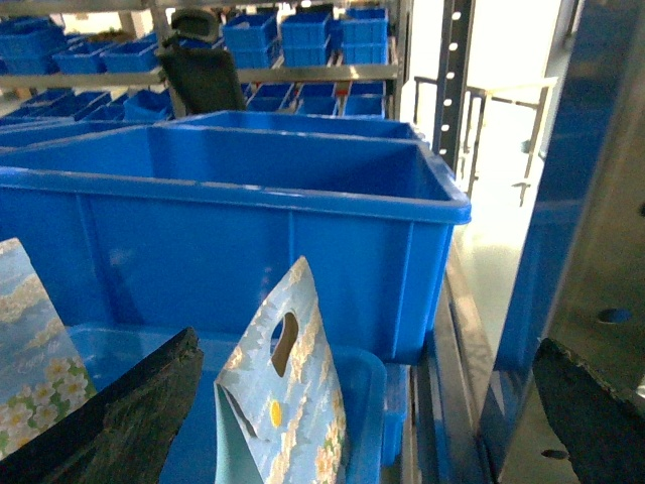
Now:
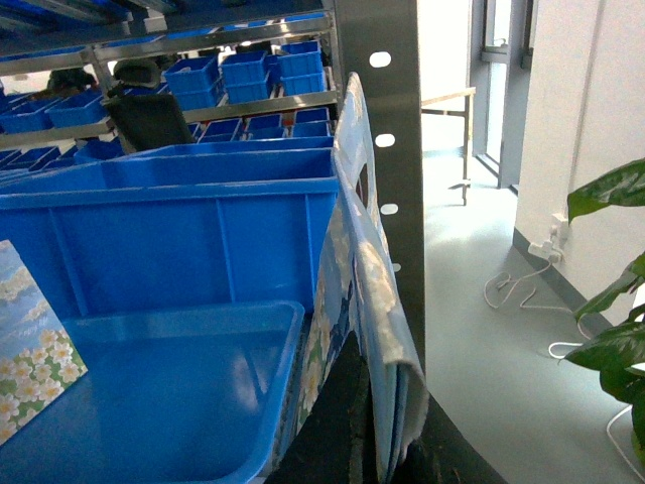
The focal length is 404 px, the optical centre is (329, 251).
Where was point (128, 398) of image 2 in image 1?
hidden
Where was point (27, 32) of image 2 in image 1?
out of view
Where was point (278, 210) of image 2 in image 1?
[369, 235]
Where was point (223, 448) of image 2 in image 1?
out of view
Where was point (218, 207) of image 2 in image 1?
[290, 220]
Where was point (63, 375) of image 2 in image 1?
hidden
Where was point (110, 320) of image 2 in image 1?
[138, 336]
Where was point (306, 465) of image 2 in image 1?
on the gripper
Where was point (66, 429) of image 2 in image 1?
out of view
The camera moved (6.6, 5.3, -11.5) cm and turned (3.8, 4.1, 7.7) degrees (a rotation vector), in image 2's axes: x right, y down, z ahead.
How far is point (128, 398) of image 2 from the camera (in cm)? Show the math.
In image 1: hidden, so can't triangulate
Estimated depth ≈ 38.8 cm
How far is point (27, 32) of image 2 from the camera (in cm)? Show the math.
In image 1: out of view, so can't triangulate
Estimated depth ≈ 96.3 cm
